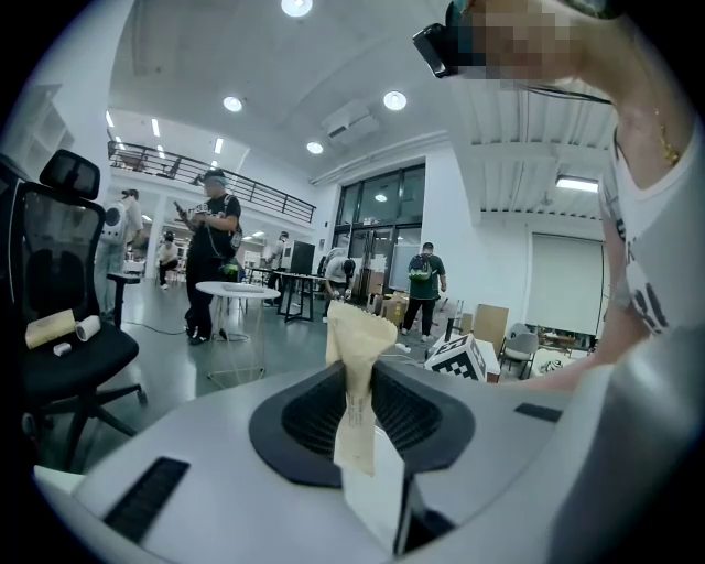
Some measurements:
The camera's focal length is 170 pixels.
- Please give distance of the spot at column 312, row 245 from the spot at column 281, row 314. Use feet. Leave out the unit.
= 4.3
- What depth would a depth sensor at the camera report for the round table @ column 237, row 292, in feet? Leave out the unit. It may not be in the frame, in which case answer "None".
= 2.5
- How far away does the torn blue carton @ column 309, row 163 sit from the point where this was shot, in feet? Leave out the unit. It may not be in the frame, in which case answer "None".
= None
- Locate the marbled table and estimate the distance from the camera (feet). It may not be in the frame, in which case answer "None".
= None
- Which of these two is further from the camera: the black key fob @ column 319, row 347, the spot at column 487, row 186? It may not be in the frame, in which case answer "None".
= None
- Camera distance of the spot at column 304, row 231, in feet? Leave out the unit.
= 20.9
